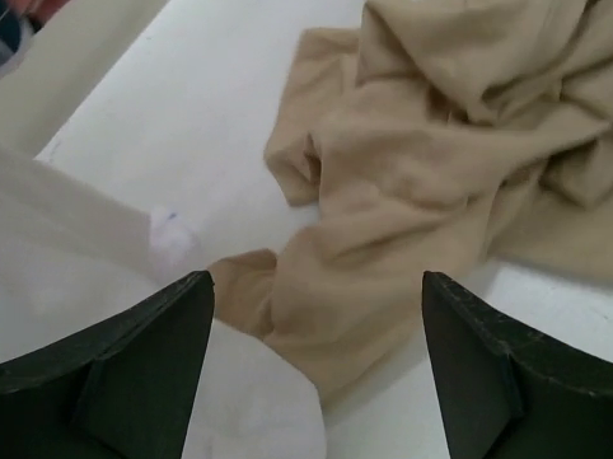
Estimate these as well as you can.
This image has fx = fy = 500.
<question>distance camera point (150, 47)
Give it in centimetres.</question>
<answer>55.5</answer>
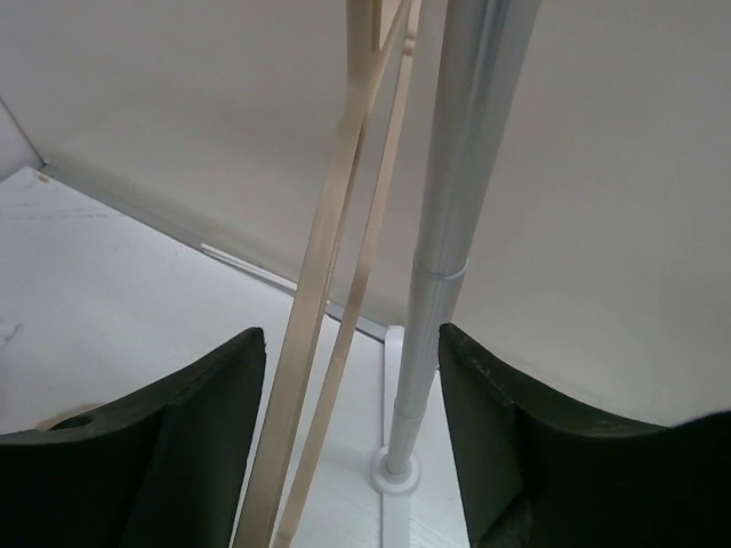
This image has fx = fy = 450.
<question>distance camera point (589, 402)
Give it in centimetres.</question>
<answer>55.2</answer>
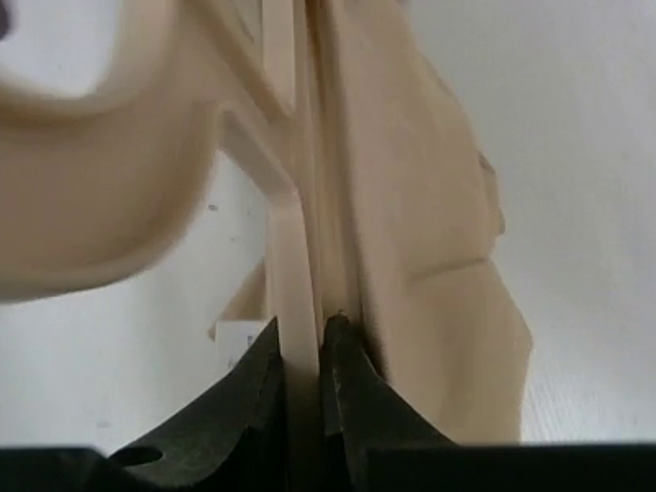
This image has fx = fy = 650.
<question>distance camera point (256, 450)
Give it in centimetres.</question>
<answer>7.9</answer>
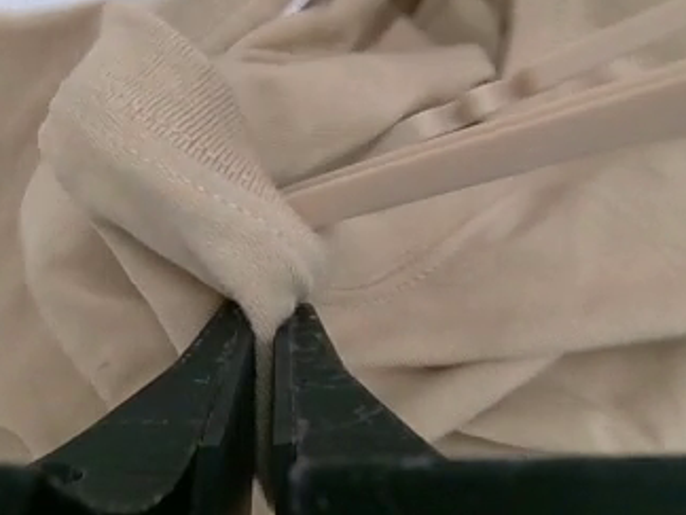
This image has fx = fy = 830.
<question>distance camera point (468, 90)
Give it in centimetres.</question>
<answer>22.4</answer>
